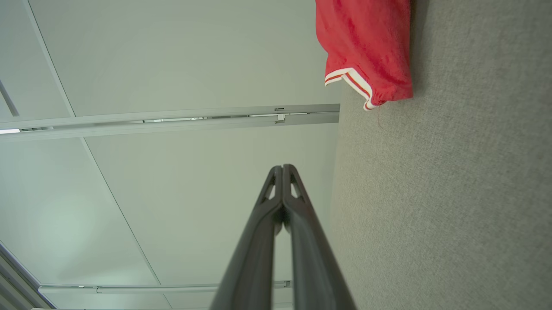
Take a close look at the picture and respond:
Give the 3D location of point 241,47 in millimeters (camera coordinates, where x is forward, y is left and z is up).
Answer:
(563, 92, 287)

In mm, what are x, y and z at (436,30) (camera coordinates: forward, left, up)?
(137, -106, 83)

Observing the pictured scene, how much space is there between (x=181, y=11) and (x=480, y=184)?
25.51 inches

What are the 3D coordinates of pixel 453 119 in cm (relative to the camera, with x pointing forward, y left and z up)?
(13.4, -11.4, 2.2)

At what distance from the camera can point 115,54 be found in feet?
1.782

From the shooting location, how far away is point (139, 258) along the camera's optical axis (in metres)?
0.890

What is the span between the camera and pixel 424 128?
15.8 centimetres

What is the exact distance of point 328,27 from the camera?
20.8 cm

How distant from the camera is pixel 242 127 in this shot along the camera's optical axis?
2.143ft

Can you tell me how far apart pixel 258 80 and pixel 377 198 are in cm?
47.1

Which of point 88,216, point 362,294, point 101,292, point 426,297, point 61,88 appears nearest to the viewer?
point 426,297

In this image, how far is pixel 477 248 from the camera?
0.129m

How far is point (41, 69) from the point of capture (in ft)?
1.801

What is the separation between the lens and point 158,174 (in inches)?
28.19

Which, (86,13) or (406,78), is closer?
(406,78)

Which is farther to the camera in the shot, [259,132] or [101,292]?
[101,292]

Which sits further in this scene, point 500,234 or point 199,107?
point 199,107

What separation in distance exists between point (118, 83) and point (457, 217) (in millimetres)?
749

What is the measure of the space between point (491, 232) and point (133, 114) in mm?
758

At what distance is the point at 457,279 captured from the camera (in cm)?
14.5

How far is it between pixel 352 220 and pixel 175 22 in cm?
60.2

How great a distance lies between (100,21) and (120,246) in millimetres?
816

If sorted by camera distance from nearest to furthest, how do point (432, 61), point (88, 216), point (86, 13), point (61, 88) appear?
point (432, 61) → point (86, 13) → point (61, 88) → point (88, 216)
